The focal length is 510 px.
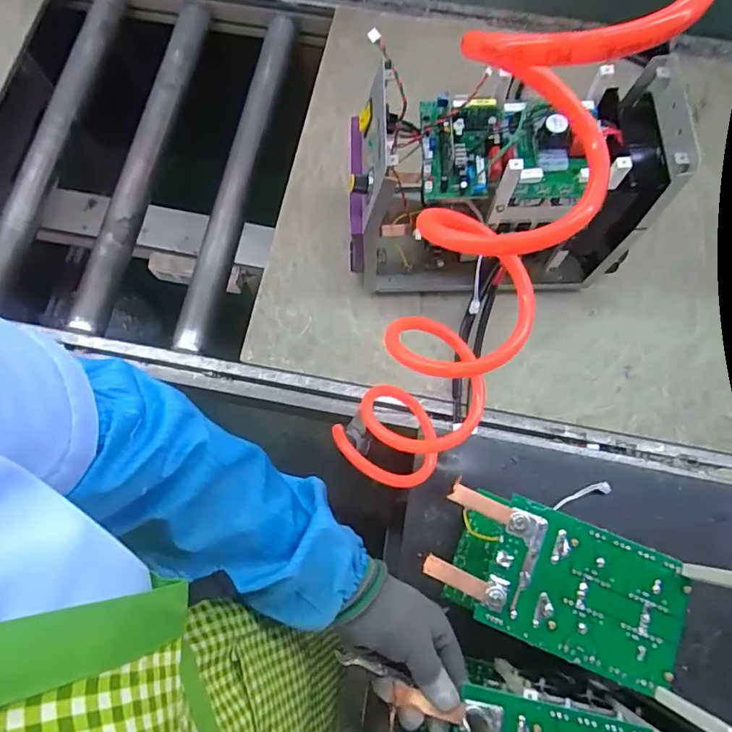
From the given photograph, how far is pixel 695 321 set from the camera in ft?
2.186

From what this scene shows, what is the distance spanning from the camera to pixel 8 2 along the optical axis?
2.719 feet

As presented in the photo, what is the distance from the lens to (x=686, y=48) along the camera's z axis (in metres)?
0.789

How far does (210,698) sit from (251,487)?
5.35 inches

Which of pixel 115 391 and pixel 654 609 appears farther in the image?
pixel 654 609

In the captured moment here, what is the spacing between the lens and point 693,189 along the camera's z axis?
72.0 cm

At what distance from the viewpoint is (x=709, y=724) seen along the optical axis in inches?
14.08

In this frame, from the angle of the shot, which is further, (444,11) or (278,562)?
(444,11)

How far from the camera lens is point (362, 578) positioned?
1.343ft

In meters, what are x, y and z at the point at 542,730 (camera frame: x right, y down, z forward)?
(0.142, 0.293, 0.413)

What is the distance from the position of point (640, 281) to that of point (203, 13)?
0.803 metres

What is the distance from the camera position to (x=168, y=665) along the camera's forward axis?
0.210 metres

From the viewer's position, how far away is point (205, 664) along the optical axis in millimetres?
346

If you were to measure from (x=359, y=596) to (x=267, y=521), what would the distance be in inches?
4.03

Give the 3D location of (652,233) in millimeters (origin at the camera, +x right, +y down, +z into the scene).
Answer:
(390, -180, 701)

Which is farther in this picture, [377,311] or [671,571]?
[377,311]

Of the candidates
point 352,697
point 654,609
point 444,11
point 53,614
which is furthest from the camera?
point 352,697

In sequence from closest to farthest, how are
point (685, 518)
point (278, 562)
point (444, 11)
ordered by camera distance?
point (278, 562) → point (685, 518) → point (444, 11)

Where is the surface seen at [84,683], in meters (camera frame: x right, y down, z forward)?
(-0.092, 0.104, 0.168)

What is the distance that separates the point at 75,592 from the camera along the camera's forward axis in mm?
177

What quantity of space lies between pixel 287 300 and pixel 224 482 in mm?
353

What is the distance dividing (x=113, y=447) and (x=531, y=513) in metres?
0.349

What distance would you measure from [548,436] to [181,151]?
112.4 cm
